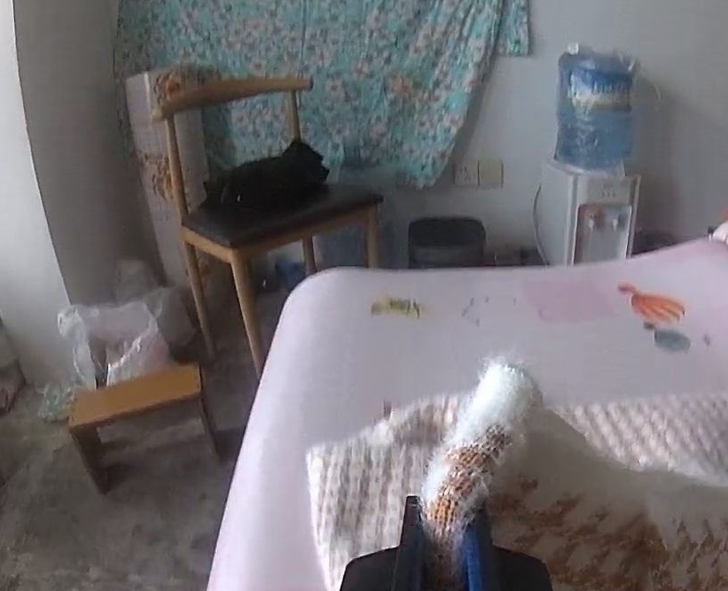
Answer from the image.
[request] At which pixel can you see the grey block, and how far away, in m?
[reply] Not in frame.
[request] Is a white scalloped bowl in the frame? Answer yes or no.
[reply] No.
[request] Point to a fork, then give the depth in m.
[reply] Fork not visible.
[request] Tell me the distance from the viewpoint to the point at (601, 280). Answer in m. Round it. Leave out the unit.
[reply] 0.6
